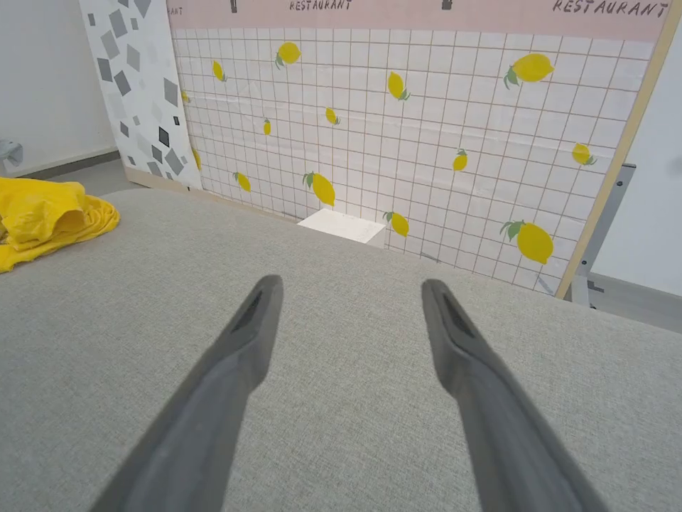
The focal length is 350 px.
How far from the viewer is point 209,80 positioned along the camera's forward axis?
108.2 cm

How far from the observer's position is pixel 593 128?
65.4 centimetres

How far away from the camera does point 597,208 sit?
70.8 centimetres

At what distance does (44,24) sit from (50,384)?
6.338 ft

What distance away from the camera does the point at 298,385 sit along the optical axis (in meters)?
0.26

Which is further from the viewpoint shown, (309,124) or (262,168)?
(262,168)

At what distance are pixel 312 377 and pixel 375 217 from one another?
2.522 feet

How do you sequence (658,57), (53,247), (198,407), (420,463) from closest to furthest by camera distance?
1. (198,407)
2. (420,463)
3. (53,247)
4. (658,57)

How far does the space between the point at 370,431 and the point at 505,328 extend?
0.17 metres

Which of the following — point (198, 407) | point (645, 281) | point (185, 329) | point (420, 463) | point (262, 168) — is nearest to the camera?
point (198, 407)

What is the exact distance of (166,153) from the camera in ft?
4.46

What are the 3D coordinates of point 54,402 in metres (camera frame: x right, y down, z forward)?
(-0.210, 0.107, 0.249)

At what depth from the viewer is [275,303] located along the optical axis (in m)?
0.10

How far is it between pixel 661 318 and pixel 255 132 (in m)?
1.24

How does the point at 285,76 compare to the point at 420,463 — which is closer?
the point at 420,463

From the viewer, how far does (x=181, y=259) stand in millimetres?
404

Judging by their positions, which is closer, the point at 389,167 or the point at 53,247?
the point at 53,247

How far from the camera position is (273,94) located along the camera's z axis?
99.1 cm

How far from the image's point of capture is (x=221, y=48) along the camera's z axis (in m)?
1.01

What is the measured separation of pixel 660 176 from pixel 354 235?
0.72 metres

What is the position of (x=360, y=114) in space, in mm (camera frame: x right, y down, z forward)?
(51, -357, 885)

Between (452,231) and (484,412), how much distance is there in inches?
34.42

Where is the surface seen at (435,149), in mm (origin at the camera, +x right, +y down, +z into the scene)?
(224, -251, 828)
